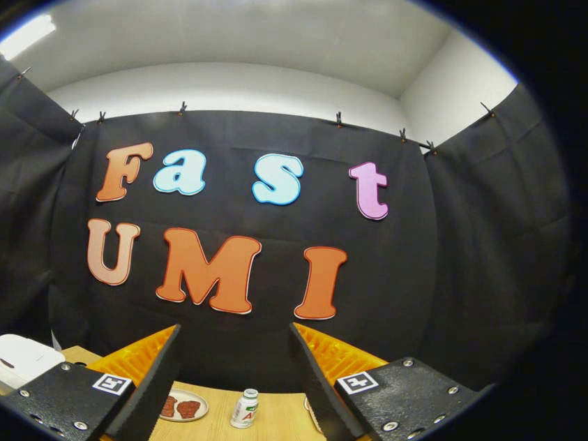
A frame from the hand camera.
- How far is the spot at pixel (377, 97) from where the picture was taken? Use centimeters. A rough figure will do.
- 221 centimeters
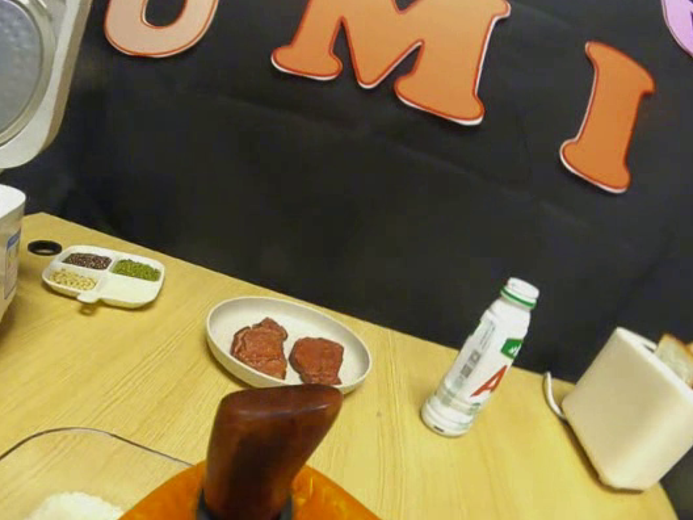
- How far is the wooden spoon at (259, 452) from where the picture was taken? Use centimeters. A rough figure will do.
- 8 centimeters
